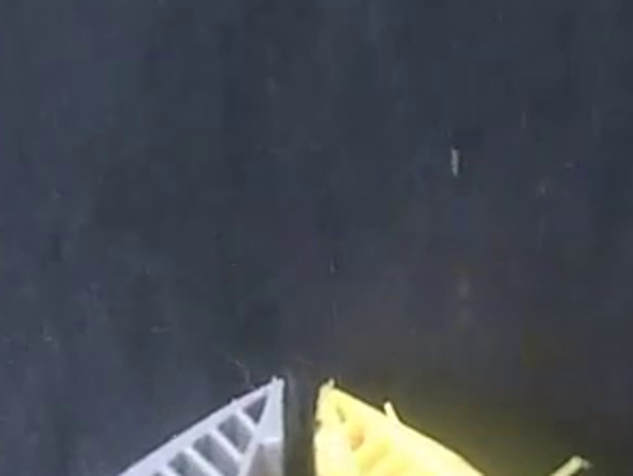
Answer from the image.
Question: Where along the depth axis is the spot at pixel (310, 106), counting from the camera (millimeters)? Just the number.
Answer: 144

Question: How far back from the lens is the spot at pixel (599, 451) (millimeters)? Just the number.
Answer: 135

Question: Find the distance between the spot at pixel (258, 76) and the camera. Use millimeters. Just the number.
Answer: 145

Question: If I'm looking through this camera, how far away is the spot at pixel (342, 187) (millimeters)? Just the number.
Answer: 143

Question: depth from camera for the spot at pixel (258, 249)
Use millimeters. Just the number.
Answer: 143

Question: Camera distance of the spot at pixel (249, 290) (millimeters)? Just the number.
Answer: 142

